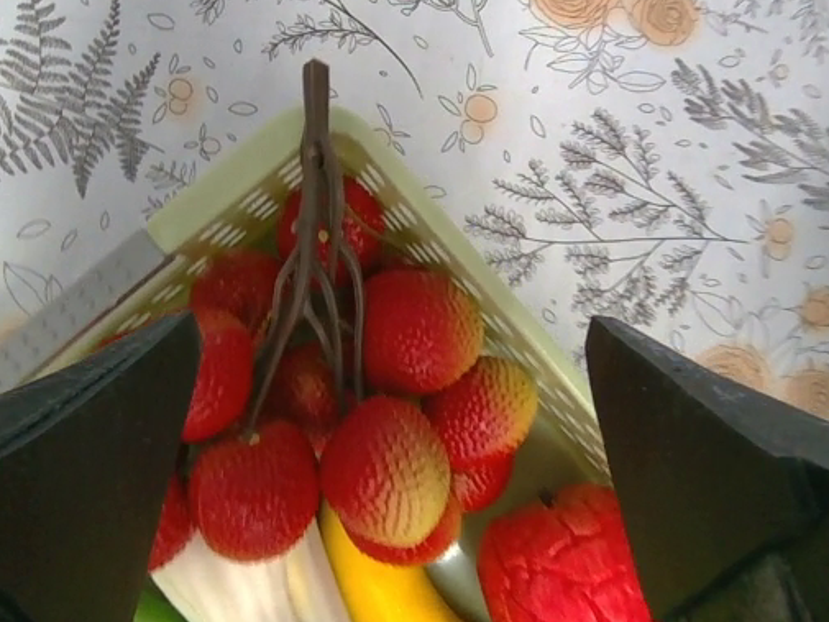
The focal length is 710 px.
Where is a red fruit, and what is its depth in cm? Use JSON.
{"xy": [255, 484], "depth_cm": 18.9}
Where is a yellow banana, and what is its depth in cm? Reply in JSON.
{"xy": [389, 594], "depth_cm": 24.0}
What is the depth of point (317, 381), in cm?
21.9
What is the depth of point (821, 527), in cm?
6.7
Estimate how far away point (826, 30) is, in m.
0.299
